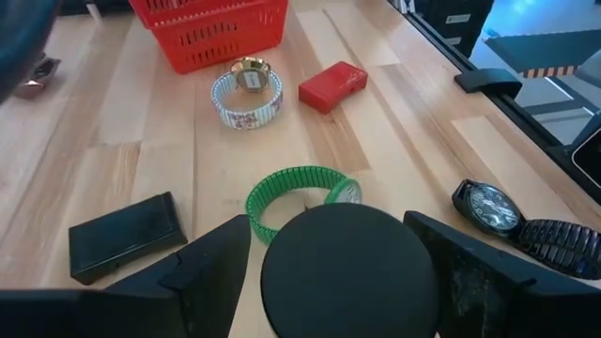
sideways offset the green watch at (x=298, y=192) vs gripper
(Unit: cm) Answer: 1.4cm to the left
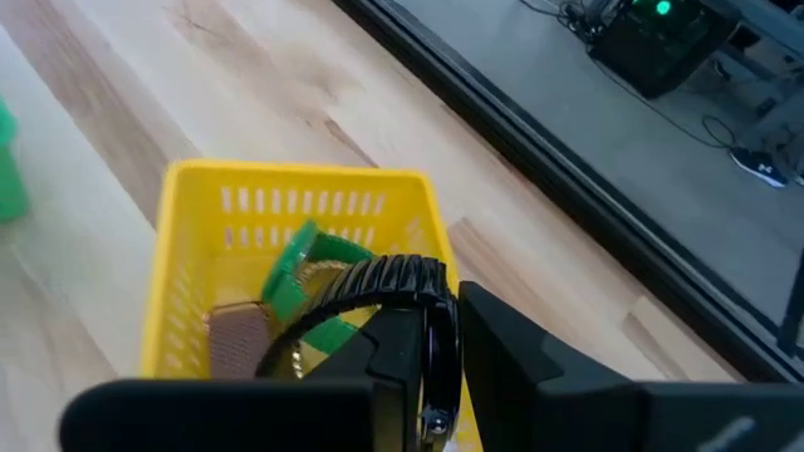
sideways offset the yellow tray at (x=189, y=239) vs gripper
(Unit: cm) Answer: 9.8cm to the left
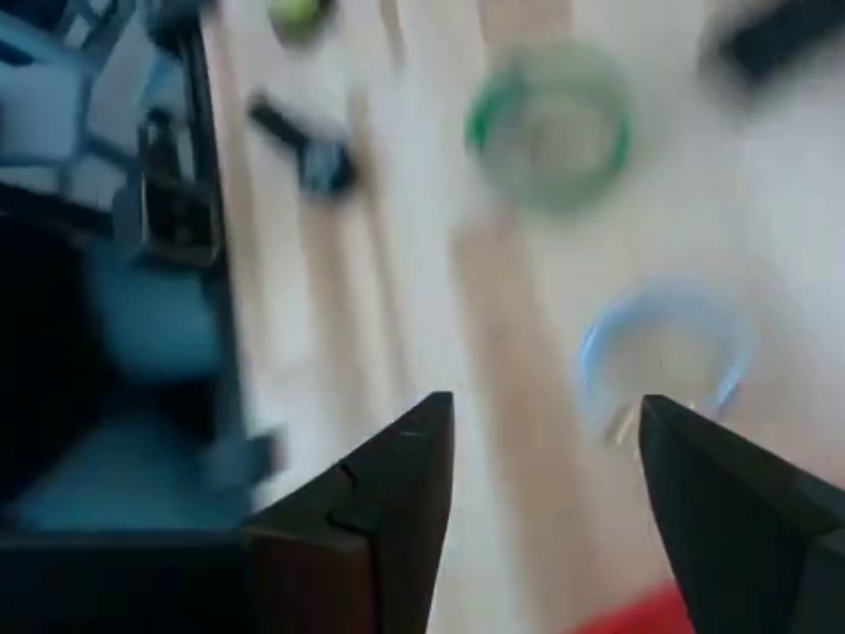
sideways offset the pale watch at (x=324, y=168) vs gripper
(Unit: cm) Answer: 9.9cm to the left
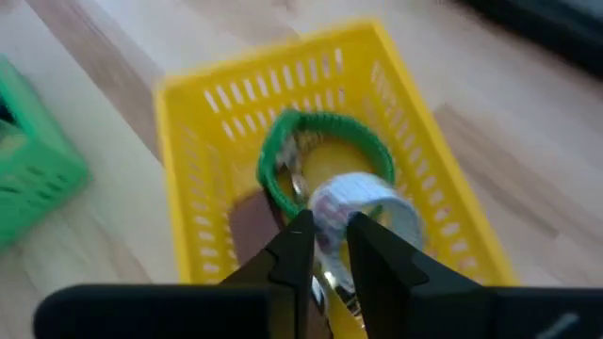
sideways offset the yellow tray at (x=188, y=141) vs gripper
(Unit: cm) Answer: 6.6cm to the left
